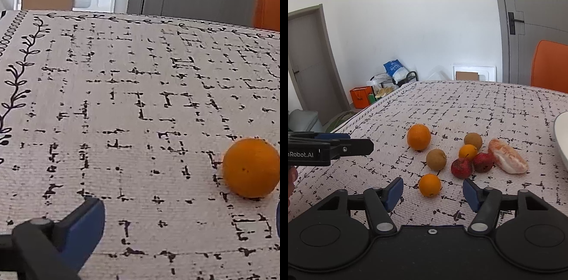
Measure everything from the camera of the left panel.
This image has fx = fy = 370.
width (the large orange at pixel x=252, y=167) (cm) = 3.9
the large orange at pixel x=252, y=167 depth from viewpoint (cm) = 22.1
